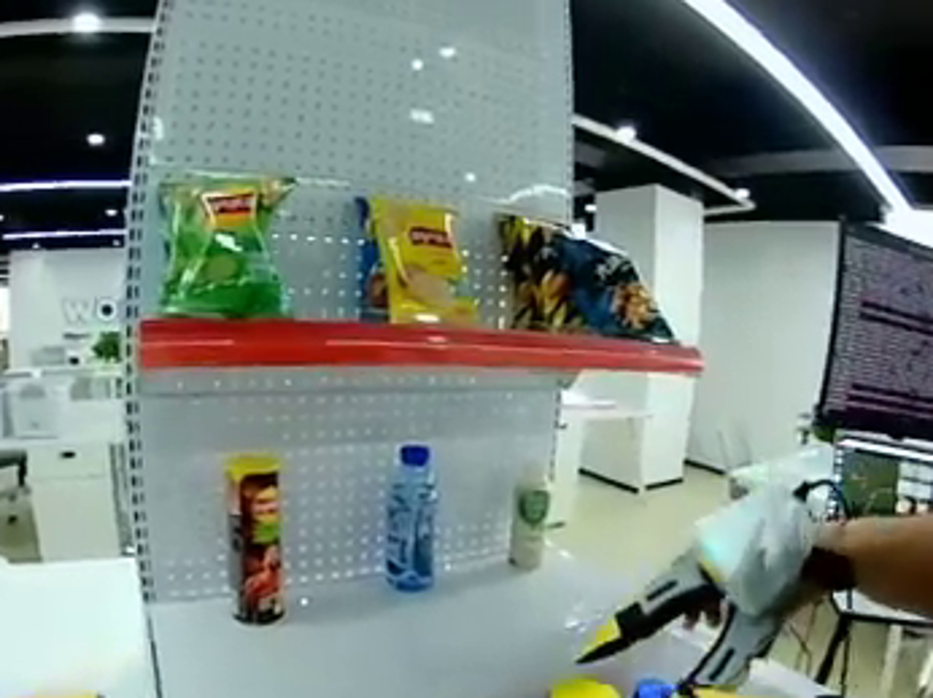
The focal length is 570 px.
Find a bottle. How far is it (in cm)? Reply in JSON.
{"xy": [413, 499], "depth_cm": 77.8}
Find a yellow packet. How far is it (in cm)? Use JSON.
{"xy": [413, 278], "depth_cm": 65.8}
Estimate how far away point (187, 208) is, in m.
0.51
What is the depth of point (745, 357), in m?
4.38
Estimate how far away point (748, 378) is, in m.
4.36
